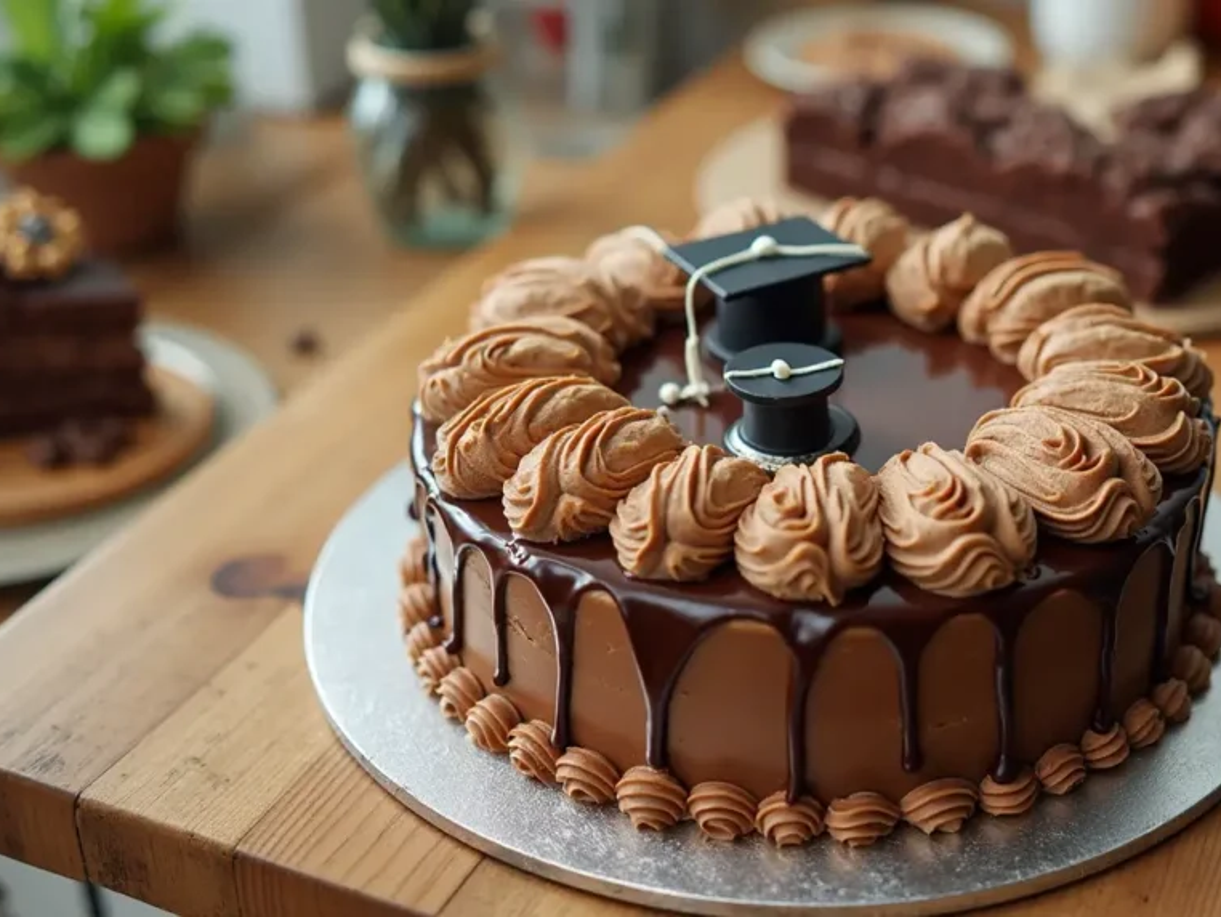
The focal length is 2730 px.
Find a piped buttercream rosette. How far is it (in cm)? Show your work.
Pixel: (1069, 472)
Opposite edges: (976, 424), (1154, 510)
Size in the image = sqrt((1154 - 976)**2 + (510 - 424)**2) = 198 px
Physical size ~ 5.2 cm
Depth = focal length * physical size / size in the image = 2730 * 5.2 / 198 = 71.7 cm
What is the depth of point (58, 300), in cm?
96.7
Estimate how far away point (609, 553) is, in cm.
71.0
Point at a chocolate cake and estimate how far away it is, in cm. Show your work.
Pixel: (818, 565)
Opposite edges: (404, 558), (1199, 533)
Size in the image = sqrt((1199 - 404)**2 + (558 - 533)**2) = 795 px
Physical size ~ 21.0 cm
Depth = focal length * physical size / size in the image = 2730 * 21.0 / 795 = 72.1 cm
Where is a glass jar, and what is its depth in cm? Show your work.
Pixel: (433, 141)
Opposite edges: (369, 23), (465, 247)
Size in the image = sqrt((465 - 369)**2 + (247 - 23)**2) = 244 px
Physical size ~ 9.8 cm
Depth = focal length * physical size / size in the image = 2730 * 9.8 / 244 = 109.6 cm
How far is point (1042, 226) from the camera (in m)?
1.03
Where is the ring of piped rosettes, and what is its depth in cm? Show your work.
Pixel: (819, 507)
Opposite edges: (439, 488), (1207, 462)
Size in the image = sqrt((1207 - 439)**2 + (488 - 462)**2) = 768 px
Physical size ~ 20.5 cm
Depth = focal length * physical size / size in the image = 2730 * 20.5 / 768 = 72.9 cm
